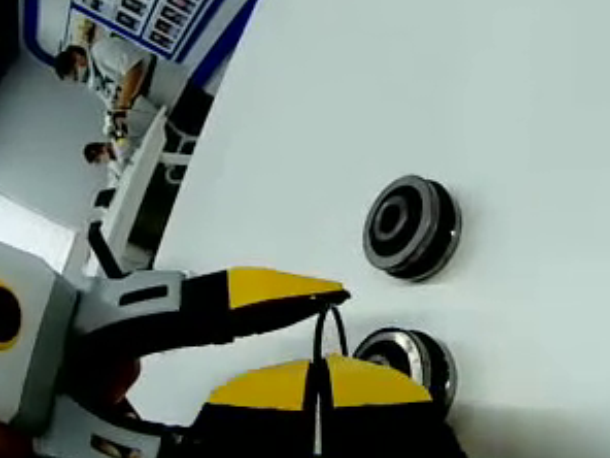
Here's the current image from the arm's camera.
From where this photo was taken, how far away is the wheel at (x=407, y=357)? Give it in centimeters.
14.3 cm.
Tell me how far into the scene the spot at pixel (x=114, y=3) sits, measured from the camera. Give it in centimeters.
Close to 284.7 cm.
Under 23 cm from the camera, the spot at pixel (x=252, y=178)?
no
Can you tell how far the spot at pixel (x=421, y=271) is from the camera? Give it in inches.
6.7 in from the camera.
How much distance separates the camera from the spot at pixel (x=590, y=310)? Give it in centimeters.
10.9 cm, roughly.
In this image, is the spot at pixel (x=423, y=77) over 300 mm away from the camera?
no
